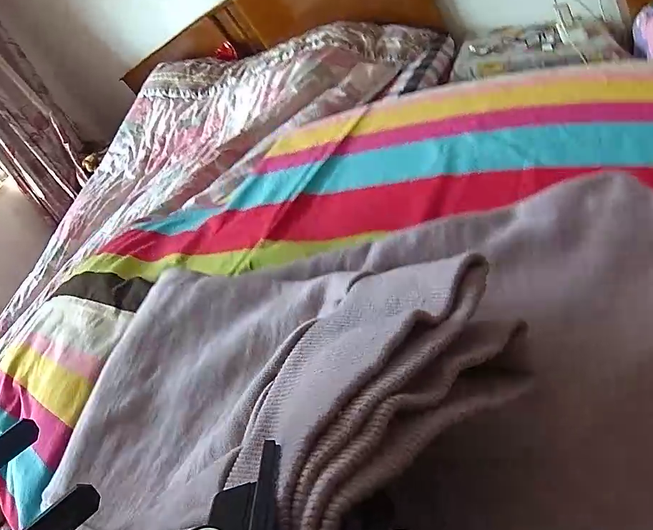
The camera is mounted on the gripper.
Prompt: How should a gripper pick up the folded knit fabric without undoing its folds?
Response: Pinch all the stacked layers together firmly but gently, then lift slowly while keeping them level.

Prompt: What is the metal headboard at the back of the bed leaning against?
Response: It's wooden, not metal, and it's by a wall.

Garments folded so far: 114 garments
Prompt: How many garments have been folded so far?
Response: So far, 114 garments have been folded.

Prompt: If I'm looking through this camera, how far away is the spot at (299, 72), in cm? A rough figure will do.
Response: 126

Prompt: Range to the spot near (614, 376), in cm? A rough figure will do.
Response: 15

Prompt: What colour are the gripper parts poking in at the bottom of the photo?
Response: The gripper parts are black.

